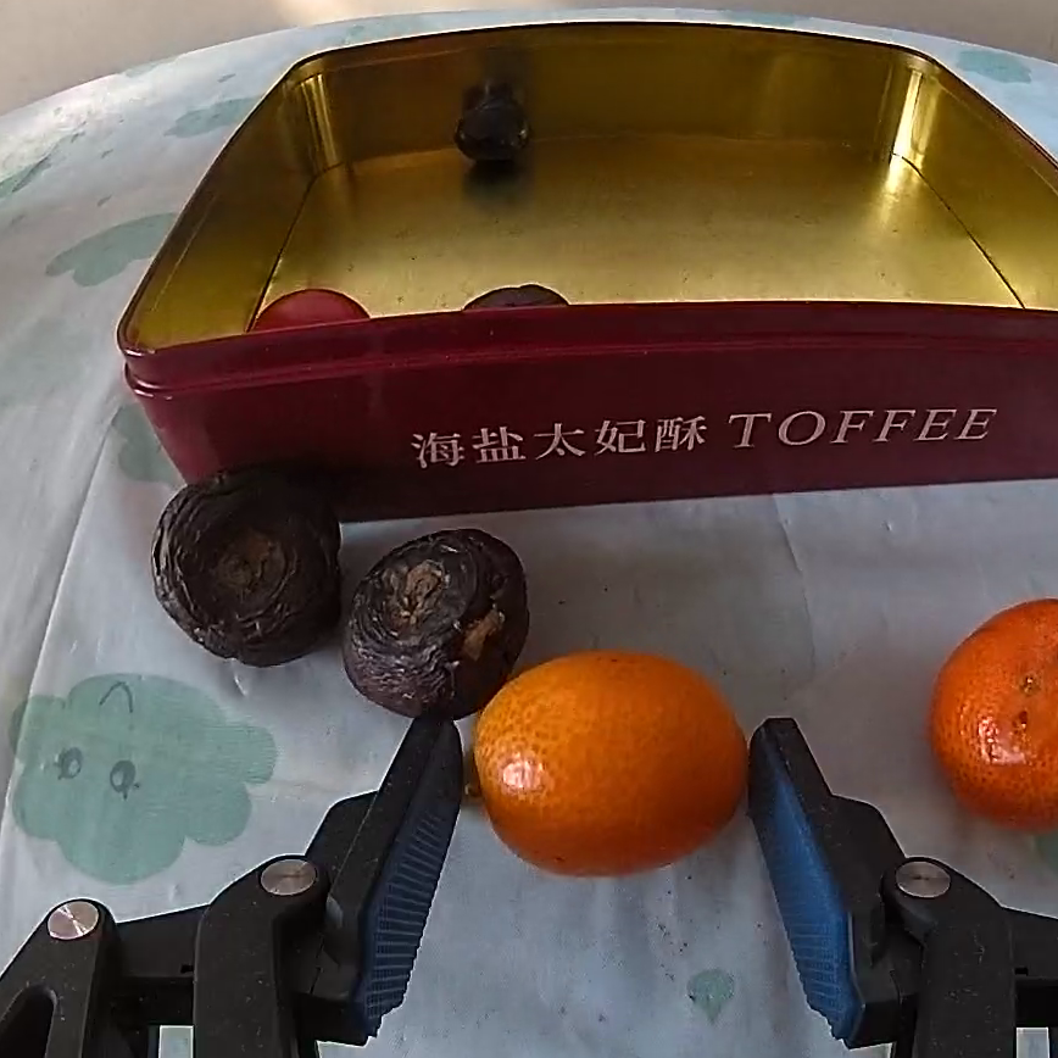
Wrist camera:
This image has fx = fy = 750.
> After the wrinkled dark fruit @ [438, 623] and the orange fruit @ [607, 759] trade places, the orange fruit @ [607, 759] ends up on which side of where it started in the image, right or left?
left
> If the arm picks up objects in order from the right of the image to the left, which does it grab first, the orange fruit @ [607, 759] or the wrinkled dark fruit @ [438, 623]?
the orange fruit
